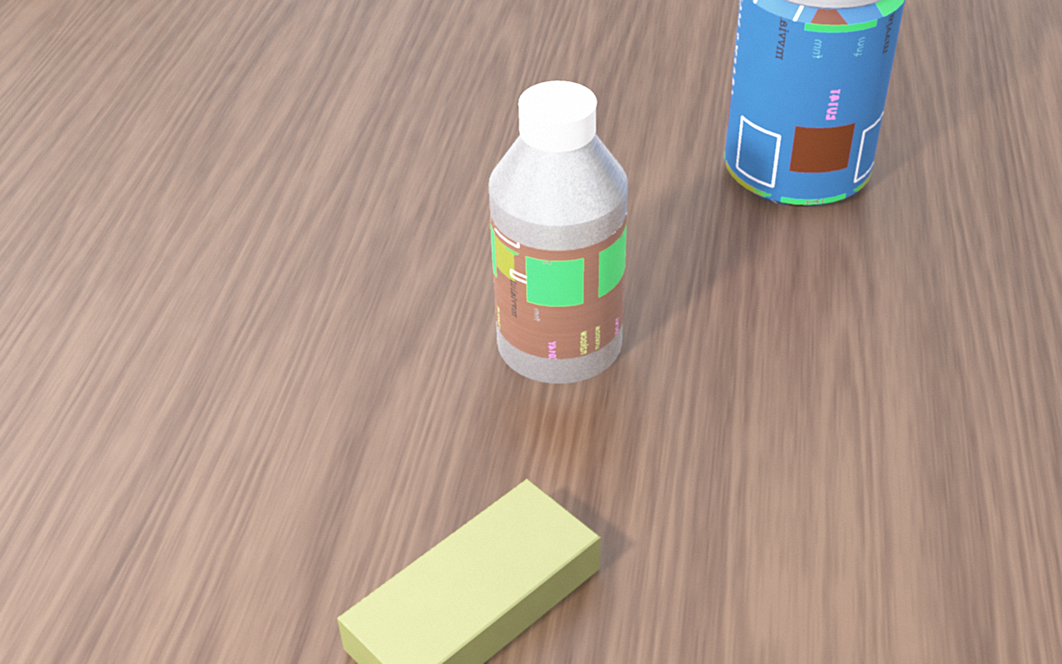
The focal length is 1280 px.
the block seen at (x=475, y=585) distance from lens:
460 millimetres
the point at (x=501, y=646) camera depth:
463 millimetres
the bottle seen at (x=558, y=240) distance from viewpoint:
509 millimetres
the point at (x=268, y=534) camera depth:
505 millimetres
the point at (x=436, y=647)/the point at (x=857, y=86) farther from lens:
the point at (x=857, y=86)
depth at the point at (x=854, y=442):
534 millimetres
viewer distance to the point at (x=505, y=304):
547 millimetres
